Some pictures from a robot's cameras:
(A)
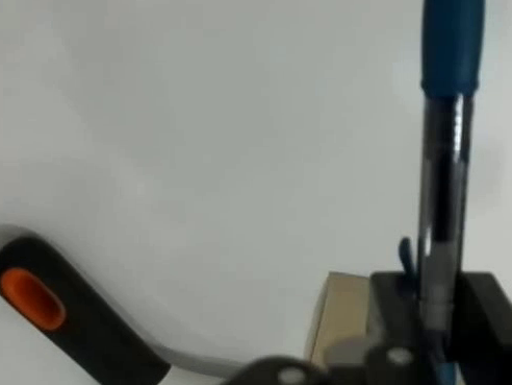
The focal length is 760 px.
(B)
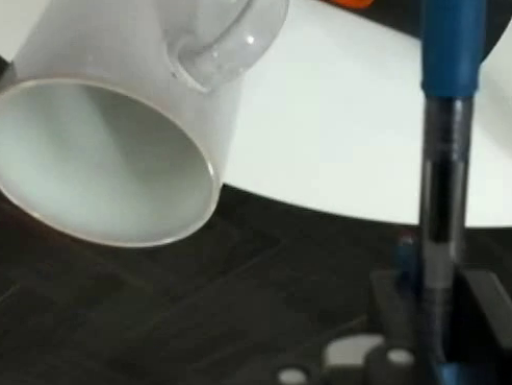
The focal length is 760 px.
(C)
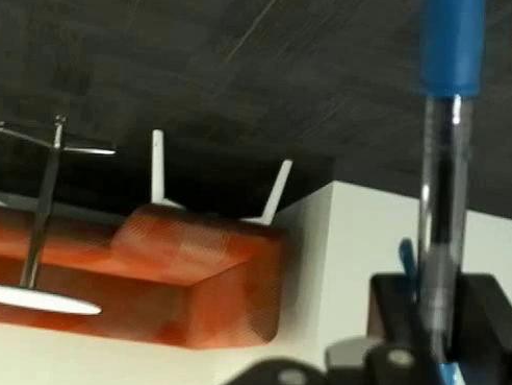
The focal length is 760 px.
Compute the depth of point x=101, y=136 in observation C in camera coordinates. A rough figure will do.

roughly 363 cm

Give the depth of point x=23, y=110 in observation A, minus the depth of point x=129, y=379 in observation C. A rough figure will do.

-457 cm

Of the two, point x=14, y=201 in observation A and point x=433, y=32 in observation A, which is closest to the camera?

point x=433, y=32 in observation A

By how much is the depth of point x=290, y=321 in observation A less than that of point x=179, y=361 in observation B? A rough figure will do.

179 cm

